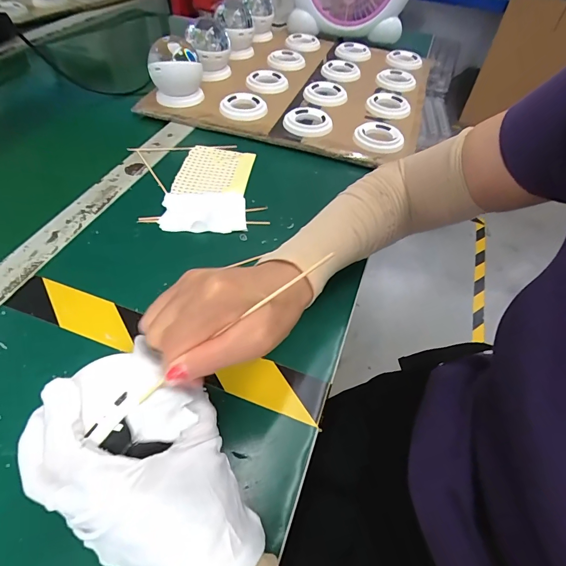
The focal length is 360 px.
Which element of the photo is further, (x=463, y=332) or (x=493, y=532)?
(x=463, y=332)

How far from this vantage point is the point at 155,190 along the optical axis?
0.450 m

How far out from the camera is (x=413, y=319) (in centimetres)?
180.6

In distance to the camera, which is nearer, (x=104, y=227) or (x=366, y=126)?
(x=104, y=227)

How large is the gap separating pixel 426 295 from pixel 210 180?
153.9 cm

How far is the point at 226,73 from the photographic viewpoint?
2.234 feet

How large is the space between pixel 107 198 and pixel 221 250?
16.4cm

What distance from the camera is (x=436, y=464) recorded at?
34.7 centimetres

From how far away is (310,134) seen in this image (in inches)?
20.75

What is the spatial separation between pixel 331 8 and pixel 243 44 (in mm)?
366

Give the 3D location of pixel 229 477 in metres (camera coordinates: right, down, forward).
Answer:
(-0.031, 0.114, 0.214)

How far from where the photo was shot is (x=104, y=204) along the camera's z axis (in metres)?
0.428

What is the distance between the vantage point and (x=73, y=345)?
0.307 meters

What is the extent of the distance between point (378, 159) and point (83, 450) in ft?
1.541

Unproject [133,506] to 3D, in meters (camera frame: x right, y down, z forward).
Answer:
(-0.075, 0.112, 0.183)

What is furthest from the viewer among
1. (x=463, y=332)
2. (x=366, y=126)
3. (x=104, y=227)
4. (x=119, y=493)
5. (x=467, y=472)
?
(x=463, y=332)

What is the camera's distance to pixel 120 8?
1.065m

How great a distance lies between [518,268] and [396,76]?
3.748 feet

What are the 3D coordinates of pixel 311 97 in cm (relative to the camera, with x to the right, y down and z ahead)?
(4.8, -31.0, 61.0)

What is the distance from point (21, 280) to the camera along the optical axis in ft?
1.147

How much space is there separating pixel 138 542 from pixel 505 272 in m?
1.646

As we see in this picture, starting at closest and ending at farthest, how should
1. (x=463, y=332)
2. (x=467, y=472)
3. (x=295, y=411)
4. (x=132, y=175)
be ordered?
(x=295, y=411)
(x=467, y=472)
(x=132, y=175)
(x=463, y=332)
